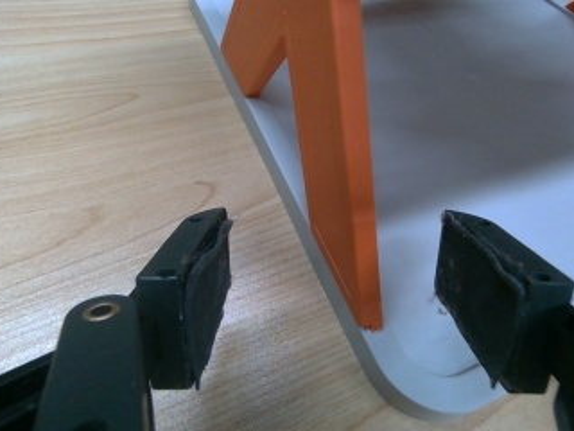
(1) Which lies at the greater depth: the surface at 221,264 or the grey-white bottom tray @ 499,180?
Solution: the grey-white bottom tray @ 499,180
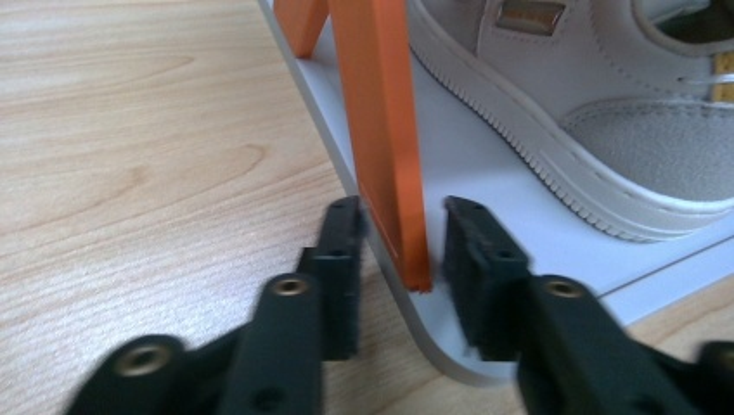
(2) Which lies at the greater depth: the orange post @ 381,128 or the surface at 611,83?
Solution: the surface at 611,83
